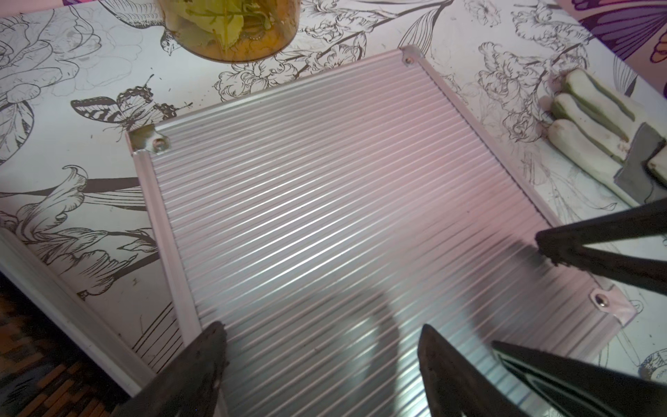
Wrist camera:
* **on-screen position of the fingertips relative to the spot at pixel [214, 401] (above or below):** above
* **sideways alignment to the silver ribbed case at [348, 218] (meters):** right by 0.014
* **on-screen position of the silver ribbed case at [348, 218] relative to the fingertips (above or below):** above
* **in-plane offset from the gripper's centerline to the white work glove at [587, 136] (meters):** right by 0.281; up by 0.036
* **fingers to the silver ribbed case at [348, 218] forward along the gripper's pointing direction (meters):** 0.049
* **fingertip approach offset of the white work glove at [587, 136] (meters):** 0.189
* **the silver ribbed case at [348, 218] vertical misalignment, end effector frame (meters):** up by 0.024
